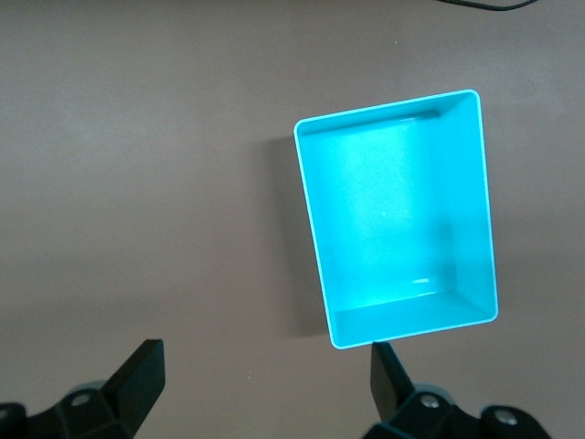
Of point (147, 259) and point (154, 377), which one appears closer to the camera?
point (154, 377)

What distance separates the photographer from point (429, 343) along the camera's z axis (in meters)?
0.610

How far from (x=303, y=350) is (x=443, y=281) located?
0.266 meters

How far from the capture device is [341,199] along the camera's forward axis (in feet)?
1.865

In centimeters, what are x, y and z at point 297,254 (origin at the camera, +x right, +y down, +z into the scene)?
(0.4, 5.5, 58.2)

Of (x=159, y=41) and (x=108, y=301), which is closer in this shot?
(x=159, y=41)

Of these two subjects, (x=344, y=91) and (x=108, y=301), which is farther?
(x=108, y=301)

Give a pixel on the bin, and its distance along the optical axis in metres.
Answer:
(393, 209), 0.572 metres

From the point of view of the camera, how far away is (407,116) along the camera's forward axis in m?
0.547

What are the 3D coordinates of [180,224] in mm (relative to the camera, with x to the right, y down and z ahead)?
(-185, 6, 571)

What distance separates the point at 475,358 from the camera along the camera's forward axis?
617mm

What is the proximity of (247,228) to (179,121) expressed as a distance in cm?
19.7

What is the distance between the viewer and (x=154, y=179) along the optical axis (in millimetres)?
559

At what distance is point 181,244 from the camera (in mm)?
576

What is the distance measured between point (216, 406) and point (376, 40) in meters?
0.663

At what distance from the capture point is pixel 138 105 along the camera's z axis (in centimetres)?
54.1

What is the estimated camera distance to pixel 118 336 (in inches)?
23.57

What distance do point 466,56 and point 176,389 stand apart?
726 millimetres
